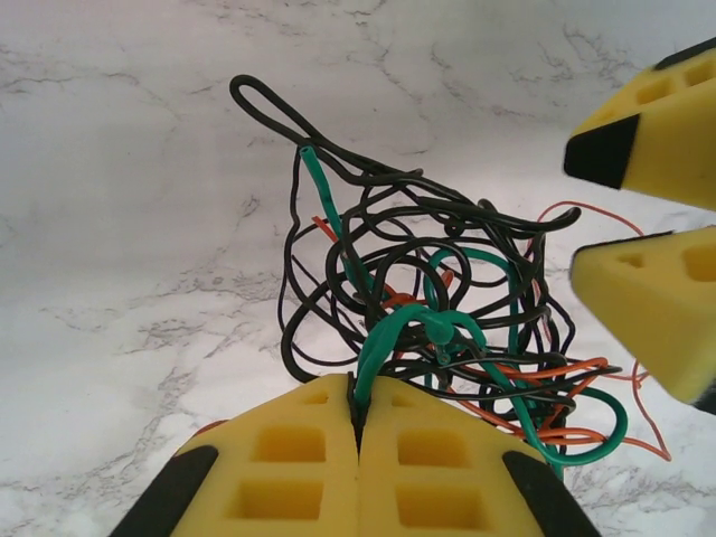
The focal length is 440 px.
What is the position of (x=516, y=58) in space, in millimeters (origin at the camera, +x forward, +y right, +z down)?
(287, 106, -138)

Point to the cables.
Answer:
(425, 302)

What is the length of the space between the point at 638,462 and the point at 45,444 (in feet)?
1.135

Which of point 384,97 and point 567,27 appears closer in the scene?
point 384,97

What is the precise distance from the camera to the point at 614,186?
0.148 metres

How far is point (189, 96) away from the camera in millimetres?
241

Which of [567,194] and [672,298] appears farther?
[567,194]

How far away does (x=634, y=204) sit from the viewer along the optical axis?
0.975ft

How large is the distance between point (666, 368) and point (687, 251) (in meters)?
0.027

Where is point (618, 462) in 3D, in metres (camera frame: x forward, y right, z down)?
(0.278, 0.169, 0.126)

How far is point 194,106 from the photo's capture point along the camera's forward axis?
241 mm

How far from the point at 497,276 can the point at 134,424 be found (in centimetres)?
22.0

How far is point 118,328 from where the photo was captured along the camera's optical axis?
22.4 centimetres

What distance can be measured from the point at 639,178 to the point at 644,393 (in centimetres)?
20.8

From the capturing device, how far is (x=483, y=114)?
27.8 centimetres

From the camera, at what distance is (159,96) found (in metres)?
0.237

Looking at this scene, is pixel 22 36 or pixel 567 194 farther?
pixel 567 194

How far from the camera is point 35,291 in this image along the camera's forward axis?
0.713 ft
